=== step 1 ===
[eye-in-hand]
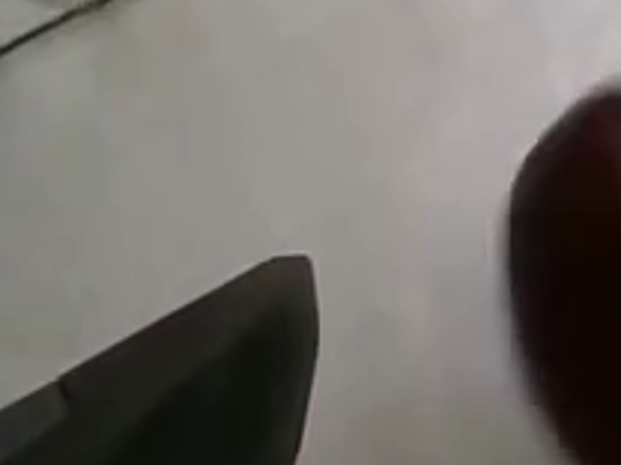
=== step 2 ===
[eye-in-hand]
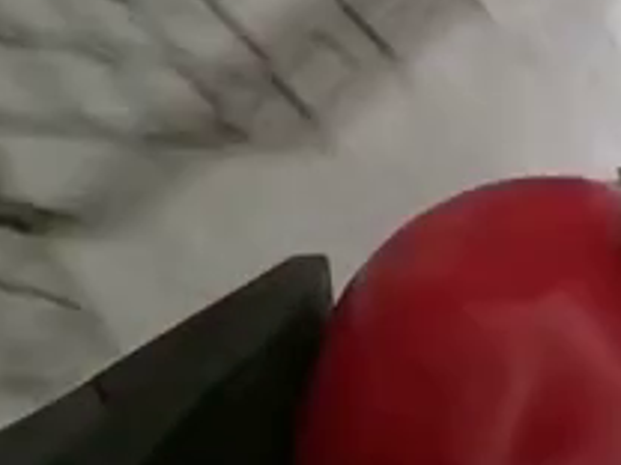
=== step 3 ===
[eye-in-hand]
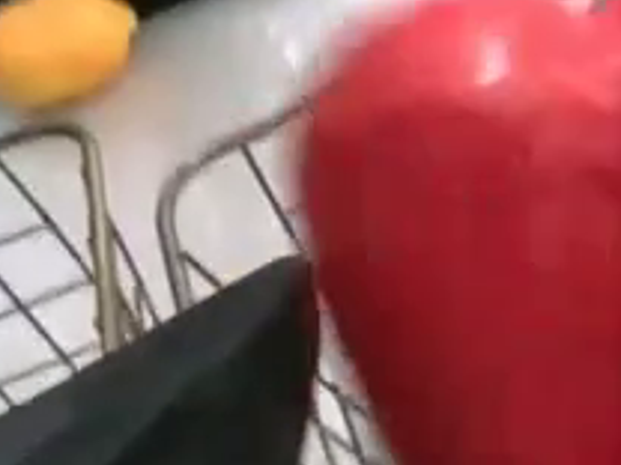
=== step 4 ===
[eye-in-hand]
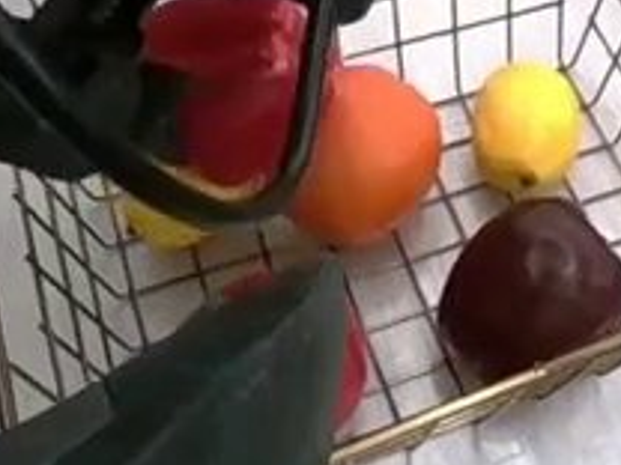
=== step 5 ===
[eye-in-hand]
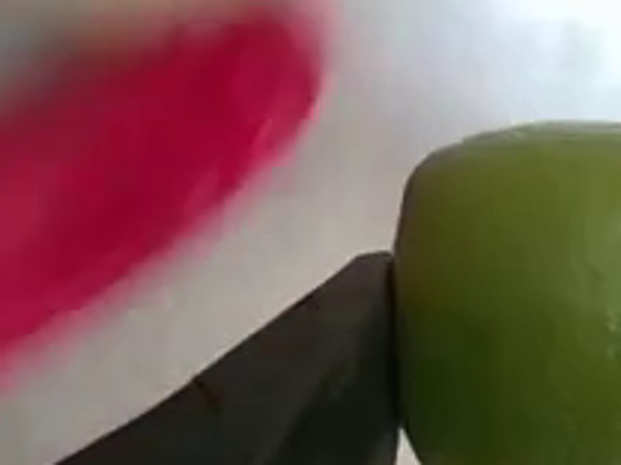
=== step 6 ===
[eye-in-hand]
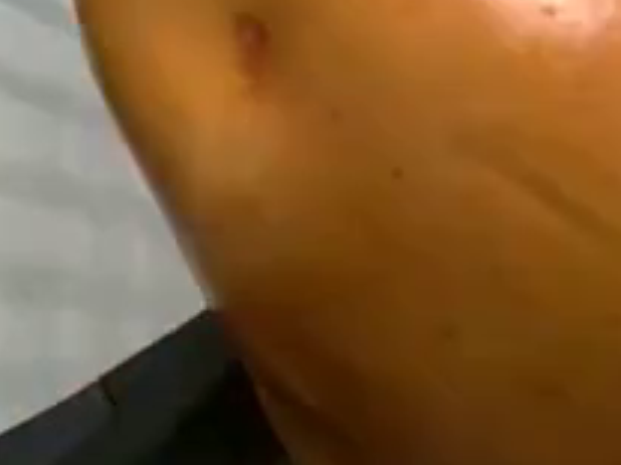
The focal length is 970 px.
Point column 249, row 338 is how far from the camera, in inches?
3.0 inches
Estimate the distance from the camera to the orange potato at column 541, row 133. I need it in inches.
2.3 inches
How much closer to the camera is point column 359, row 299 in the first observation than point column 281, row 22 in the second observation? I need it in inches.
3.2 inches
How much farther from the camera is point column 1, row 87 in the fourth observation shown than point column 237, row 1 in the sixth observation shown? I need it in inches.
7.8 inches
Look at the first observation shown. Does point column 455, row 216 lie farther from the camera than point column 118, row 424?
yes
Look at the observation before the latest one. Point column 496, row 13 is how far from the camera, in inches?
6.8 inches
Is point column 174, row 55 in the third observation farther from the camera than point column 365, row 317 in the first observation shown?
yes
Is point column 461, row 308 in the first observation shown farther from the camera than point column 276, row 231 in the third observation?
no
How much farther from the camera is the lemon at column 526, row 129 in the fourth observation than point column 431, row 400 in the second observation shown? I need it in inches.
13.3 inches
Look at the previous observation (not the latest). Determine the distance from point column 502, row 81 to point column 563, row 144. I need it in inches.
3.2 inches
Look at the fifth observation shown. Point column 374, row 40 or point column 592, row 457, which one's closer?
point column 592, row 457
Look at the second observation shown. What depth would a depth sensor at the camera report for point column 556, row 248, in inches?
3.4 inches
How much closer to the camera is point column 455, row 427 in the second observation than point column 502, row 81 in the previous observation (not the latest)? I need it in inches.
3.7 inches
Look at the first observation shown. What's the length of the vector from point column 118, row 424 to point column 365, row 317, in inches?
5.0 inches
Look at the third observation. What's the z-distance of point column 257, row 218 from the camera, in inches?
17.3 inches
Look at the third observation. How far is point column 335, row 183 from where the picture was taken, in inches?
3.7 inches
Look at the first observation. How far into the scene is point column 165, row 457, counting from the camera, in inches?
3.0 inches
